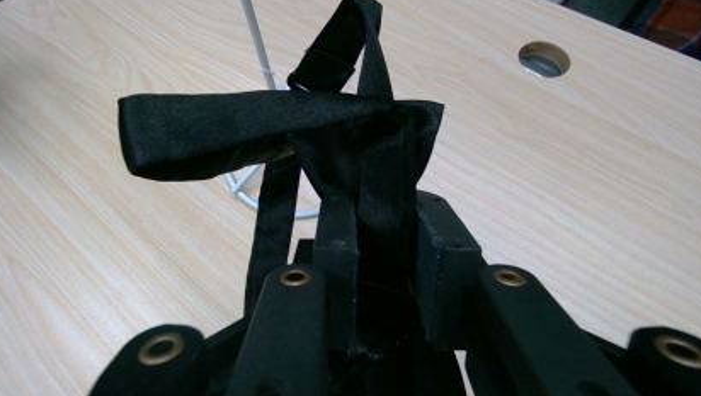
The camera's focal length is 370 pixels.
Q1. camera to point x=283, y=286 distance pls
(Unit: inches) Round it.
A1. 3 in

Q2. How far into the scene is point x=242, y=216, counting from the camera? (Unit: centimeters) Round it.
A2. 30 cm

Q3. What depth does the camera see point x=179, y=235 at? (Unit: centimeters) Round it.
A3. 29 cm

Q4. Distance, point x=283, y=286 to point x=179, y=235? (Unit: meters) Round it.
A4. 0.26 m

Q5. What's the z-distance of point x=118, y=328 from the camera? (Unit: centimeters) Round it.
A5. 26 cm

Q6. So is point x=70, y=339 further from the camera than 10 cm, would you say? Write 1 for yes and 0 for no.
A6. 1

